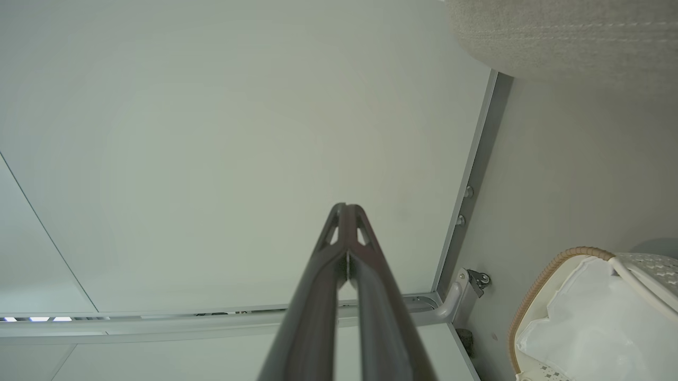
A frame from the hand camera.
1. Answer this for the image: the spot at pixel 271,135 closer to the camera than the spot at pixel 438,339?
Yes
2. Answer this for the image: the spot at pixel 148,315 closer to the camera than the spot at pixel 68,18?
No
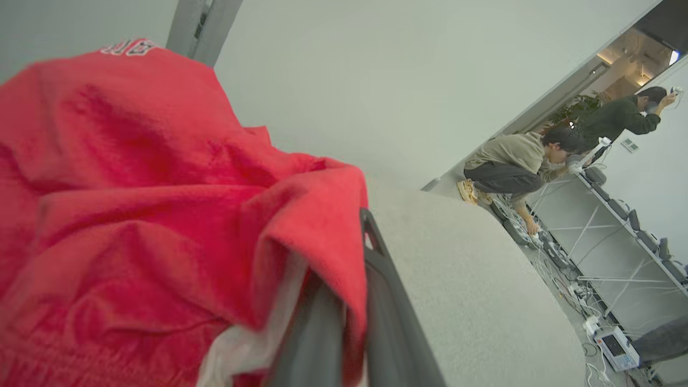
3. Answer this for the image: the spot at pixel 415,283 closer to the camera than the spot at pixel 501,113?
Yes
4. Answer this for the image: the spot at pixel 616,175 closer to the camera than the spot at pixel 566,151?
No
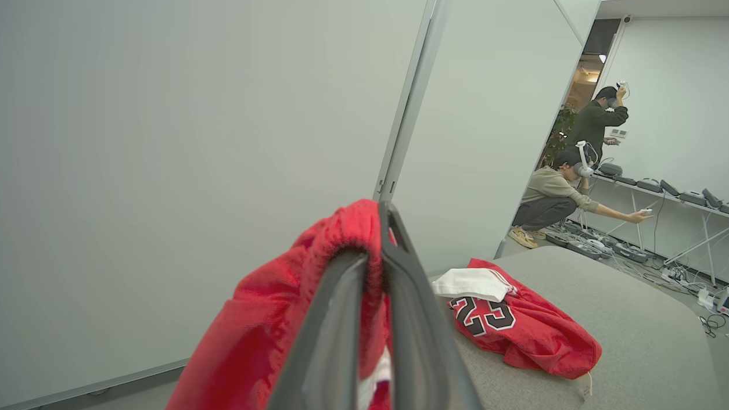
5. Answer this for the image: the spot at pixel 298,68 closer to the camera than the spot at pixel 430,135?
Yes
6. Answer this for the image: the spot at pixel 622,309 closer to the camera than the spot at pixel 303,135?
No
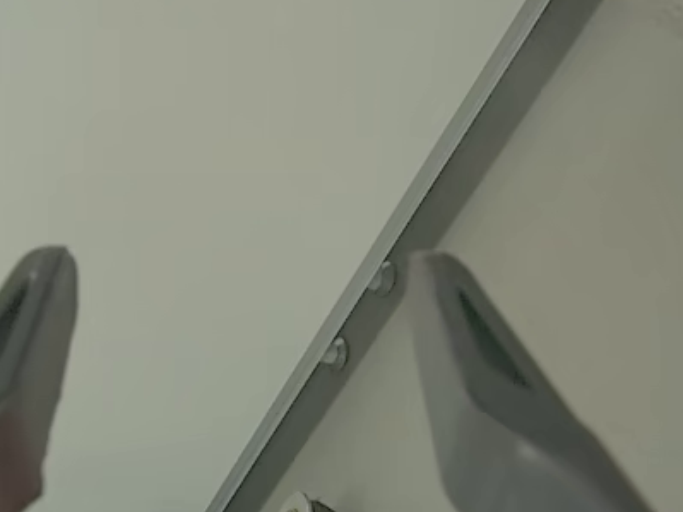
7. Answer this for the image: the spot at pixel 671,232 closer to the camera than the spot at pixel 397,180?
Yes
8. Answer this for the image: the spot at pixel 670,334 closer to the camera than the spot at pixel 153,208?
Yes
